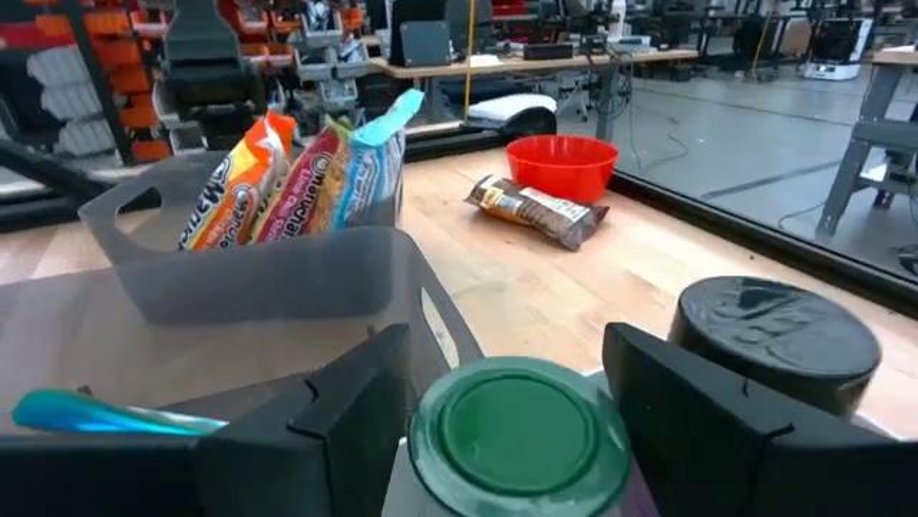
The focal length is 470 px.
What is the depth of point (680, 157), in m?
3.394
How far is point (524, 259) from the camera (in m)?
0.384
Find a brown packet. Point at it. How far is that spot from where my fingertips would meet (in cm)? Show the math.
Where the fingertips would meet: pixel (506, 341), depth ≈ 10.9 cm
Brown packet: pixel (565, 220), depth ≈ 41.5 cm
Ahead = object depth − fingertip depth = 41.5 − 10.9 = 30.6 cm
Right of the fingertips ≈ 8.3 cm
Down from the fingertips ≈ -5.5 cm
Straight-line distance = √(ahead² + right² + down²) = √(30.6² + 8.3² + (-5.5)²) = 32.2 cm
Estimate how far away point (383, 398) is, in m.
0.082
